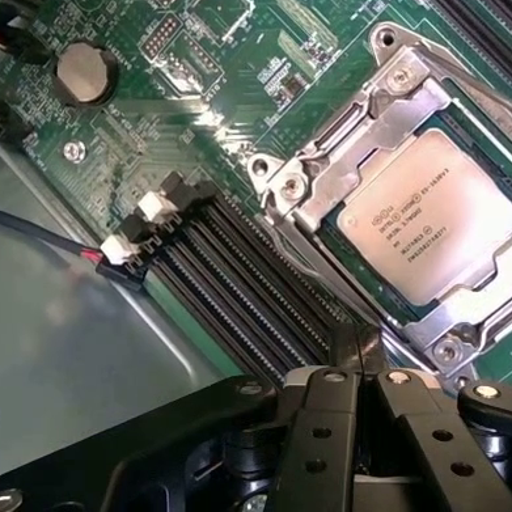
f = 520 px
If a robot sorting these two by position mixed up its rule and ordered them left-to-right instead of right-to-left, which comes first, the cpu at 439,214 or the socket at 301,165? The socket
After a horizontal mirror of the image, is the socket at 301,165 found to the left or right of the coin battery at 84,73? Left
If the gripper ignored the item closer to the image's bottom edge, which of the socket at 301,165 or the coin battery at 84,73 would it pick? The coin battery
Would the cpu at 439,214 have to move leftward in the image to sit directly above or below the coin battery at 84,73? Yes
